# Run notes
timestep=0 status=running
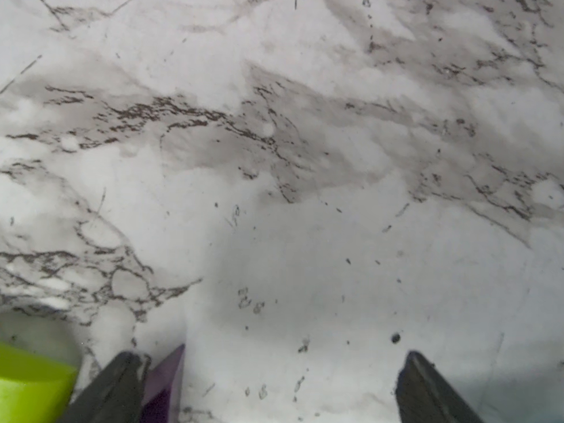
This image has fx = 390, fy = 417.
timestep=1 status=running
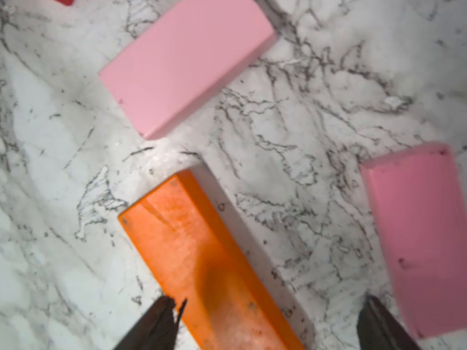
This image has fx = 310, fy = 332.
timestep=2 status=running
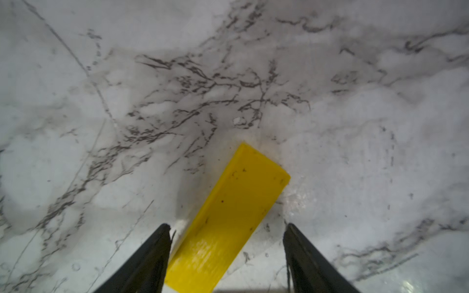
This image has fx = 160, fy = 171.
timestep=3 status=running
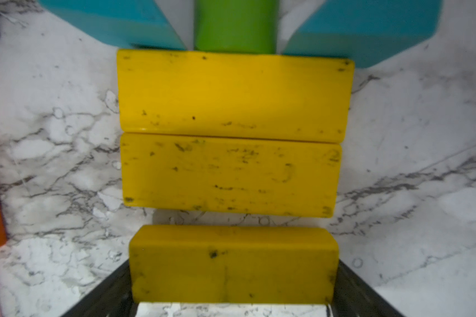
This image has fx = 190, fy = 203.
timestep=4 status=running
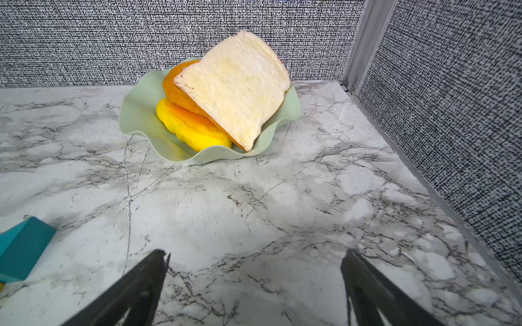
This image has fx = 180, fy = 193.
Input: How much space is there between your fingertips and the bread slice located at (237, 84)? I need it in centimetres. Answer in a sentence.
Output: Distance is 17.1 cm.
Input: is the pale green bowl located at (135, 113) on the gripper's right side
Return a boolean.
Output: false
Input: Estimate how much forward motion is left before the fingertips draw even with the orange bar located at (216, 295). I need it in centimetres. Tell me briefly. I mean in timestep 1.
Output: Roughly 1.6 cm ahead of the tips.
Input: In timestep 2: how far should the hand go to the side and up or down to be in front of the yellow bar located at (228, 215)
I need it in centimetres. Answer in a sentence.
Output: Correction is 0.1 cm to the left and 1.2 cm up.
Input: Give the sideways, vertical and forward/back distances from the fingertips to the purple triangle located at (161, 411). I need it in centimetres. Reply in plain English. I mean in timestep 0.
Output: About 3.1 cm to the left, 1.4 cm down and 0.2 cm forward.
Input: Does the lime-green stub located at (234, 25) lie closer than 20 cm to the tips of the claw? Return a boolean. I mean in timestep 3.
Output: true
